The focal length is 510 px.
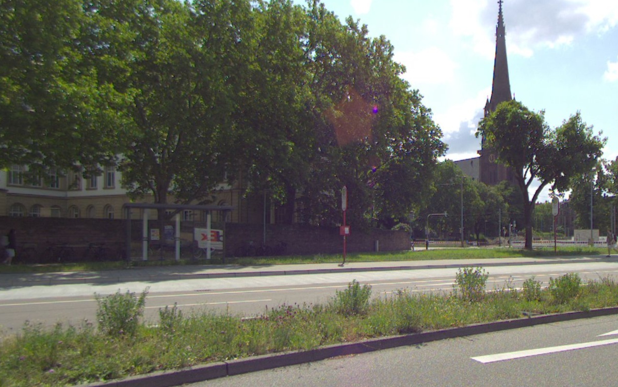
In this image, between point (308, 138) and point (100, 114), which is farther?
point (308, 138)

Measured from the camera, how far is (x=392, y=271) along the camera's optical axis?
2016 cm

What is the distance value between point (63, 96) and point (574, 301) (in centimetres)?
1945

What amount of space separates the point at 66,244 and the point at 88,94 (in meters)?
9.32

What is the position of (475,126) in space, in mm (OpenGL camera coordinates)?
(12806, 4936, -37985)

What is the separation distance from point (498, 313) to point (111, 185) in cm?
6105

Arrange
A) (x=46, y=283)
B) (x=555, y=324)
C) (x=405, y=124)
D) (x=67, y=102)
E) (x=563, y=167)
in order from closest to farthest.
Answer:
(x=555, y=324)
(x=46, y=283)
(x=67, y=102)
(x=563, y=167)
(x=405, y=124)

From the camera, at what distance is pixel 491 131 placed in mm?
38387

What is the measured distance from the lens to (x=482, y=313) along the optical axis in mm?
7439

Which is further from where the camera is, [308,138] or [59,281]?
[308,138]

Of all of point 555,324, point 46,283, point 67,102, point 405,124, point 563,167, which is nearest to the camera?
point 555,324

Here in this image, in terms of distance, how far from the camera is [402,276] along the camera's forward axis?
1768 centimetres

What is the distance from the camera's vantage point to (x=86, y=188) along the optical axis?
6497 cm

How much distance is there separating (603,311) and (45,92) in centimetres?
2189

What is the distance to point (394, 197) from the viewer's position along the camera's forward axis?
1899 inches

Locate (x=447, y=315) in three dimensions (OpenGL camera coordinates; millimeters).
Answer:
(2030, -1711, -7172)

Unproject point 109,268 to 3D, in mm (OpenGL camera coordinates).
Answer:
(-7319, -2705, -19748)

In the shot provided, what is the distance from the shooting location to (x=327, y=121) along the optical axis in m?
38.6

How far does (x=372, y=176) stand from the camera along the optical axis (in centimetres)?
5135

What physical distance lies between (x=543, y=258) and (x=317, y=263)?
1331cm

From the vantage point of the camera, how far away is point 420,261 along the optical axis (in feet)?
76.0

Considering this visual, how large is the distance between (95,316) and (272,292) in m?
6.72
